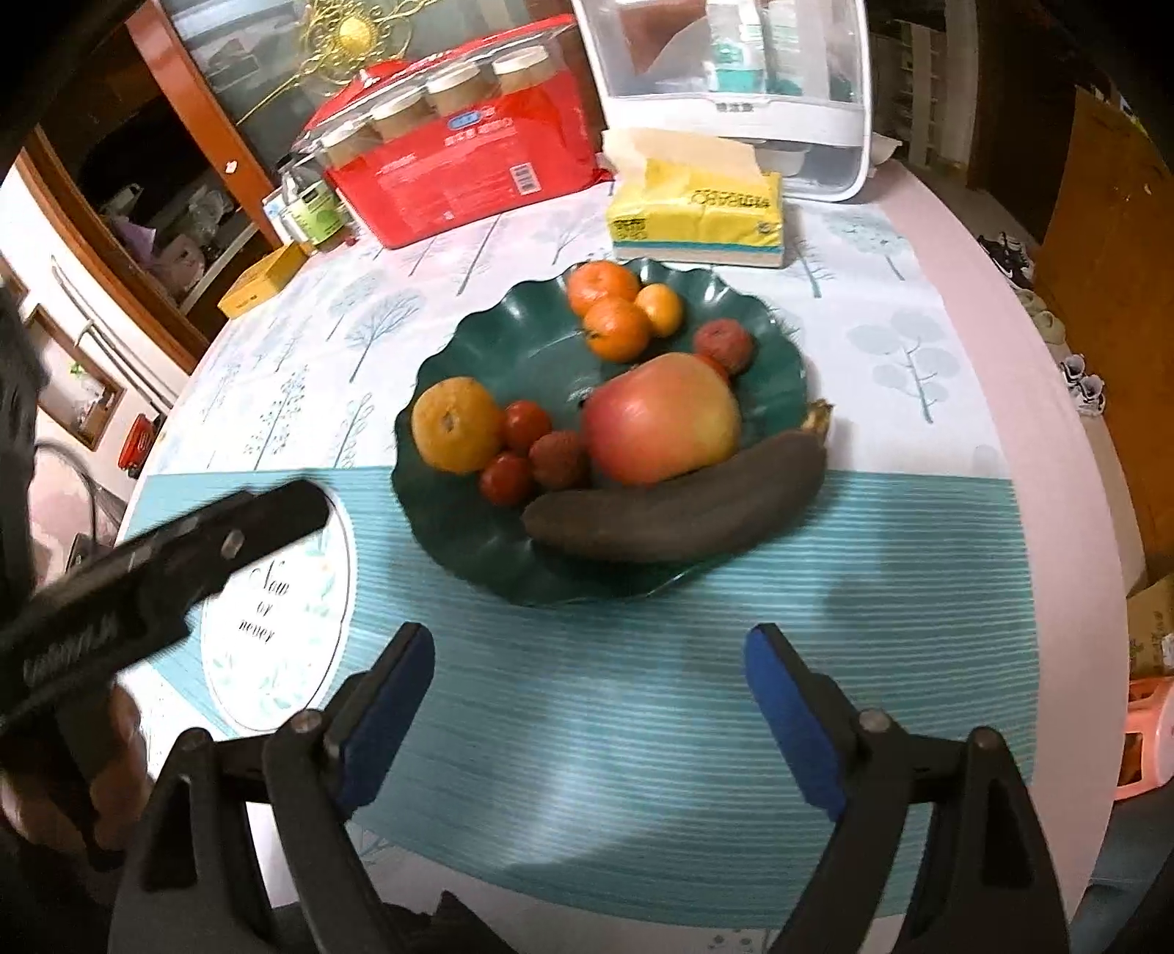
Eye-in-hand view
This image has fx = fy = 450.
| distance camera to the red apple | 17 centimetres |
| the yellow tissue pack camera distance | 26 centimetres |
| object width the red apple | 7 centimetres |
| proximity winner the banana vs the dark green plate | the banana |
